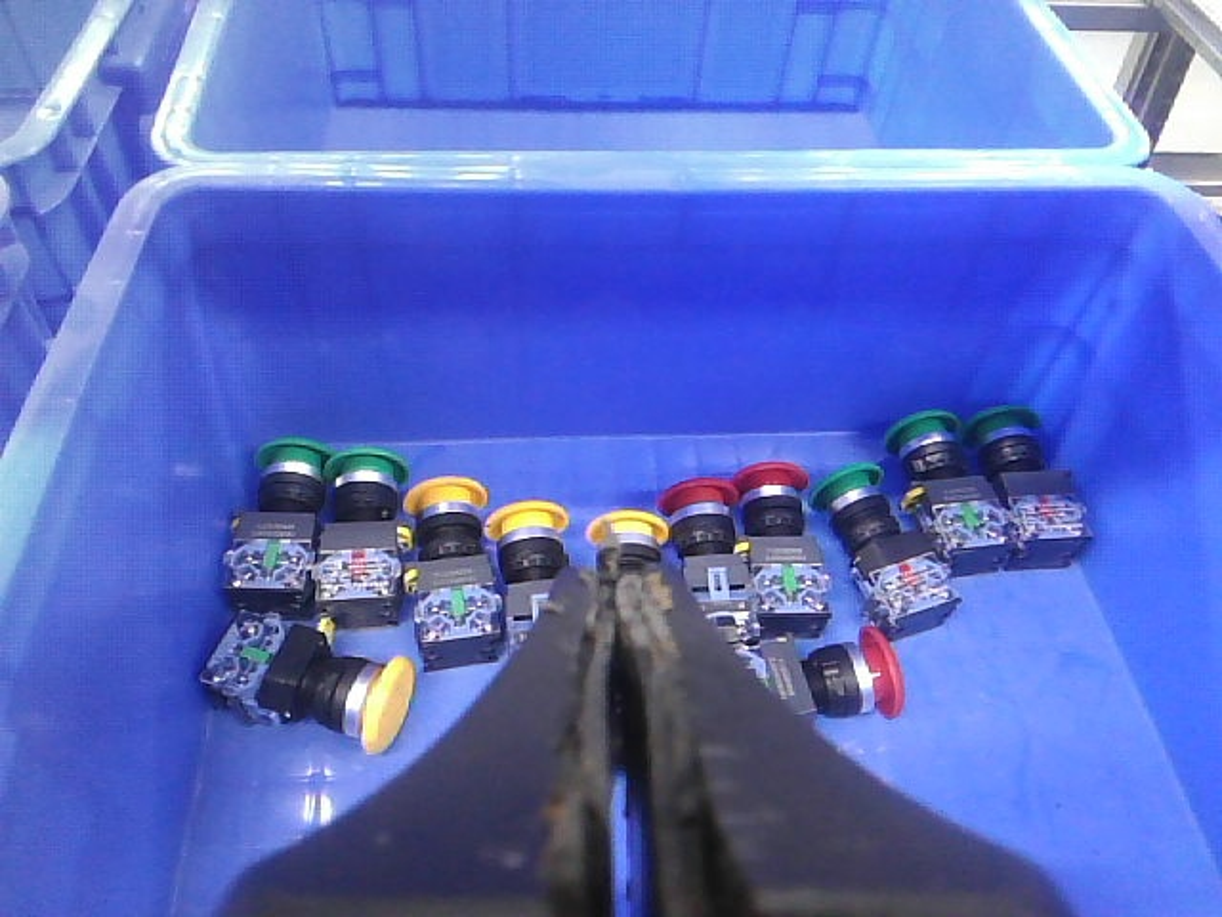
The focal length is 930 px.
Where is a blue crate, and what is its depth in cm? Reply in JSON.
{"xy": [434, 90], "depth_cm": 67.8}
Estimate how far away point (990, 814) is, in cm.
37.6
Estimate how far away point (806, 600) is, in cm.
40.7
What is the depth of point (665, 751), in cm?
7.8
